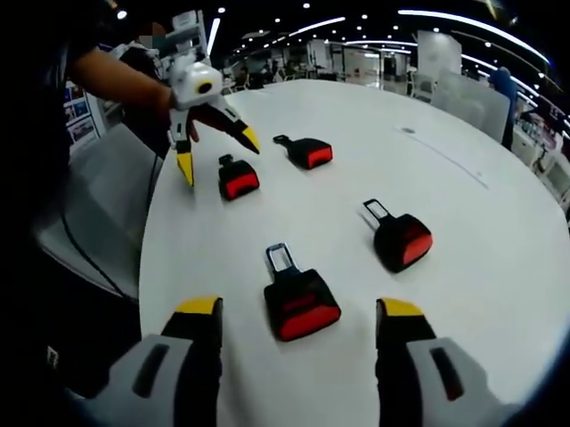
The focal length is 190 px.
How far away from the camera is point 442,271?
141 mm

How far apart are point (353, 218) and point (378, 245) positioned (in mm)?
48

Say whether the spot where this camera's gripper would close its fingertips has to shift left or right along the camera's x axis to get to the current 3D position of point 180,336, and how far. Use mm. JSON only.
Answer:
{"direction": "left", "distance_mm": 54}

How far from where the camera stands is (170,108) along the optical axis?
0.21 metres

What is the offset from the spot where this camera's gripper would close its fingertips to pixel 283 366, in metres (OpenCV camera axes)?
(-0.010, 0.052, -0.015)

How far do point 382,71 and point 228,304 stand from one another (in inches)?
237.62

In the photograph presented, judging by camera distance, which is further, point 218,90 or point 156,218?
point 156,218

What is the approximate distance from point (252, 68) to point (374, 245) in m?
6.36

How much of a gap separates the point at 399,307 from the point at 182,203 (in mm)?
305

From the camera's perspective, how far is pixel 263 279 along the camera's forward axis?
166 millimetres

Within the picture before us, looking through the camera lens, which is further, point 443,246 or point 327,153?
point 327,153

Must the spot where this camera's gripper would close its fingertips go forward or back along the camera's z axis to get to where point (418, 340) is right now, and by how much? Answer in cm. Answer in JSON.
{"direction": "back", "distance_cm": 7.2}

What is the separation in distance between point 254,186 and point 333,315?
0.618 feet

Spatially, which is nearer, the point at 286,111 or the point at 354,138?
the point at 354,138

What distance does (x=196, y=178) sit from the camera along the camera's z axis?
0.31m

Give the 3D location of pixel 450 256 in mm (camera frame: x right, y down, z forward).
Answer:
(174, 42, 149)

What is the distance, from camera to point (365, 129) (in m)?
0.38

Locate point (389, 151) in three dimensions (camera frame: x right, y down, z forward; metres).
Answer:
(0.183, -0.124, 0.301)

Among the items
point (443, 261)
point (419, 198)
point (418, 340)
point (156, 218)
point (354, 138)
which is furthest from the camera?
point (354, 138)

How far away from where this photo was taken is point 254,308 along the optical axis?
14.8 cm

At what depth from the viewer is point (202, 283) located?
6.62 inches

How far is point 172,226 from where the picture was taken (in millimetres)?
231

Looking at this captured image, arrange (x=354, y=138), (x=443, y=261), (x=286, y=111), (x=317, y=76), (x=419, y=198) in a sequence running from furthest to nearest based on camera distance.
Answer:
(x=317, y=76) → (x=286, y=111) → (x=354, y=138) → (x=419, y=198) → (x=443, y=261)

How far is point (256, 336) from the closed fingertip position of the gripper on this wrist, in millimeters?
48

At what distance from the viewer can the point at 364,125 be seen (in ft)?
1.31

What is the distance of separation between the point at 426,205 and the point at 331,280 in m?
0.17

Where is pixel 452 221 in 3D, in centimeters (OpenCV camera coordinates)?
(20.9, 0.5, 17.8)
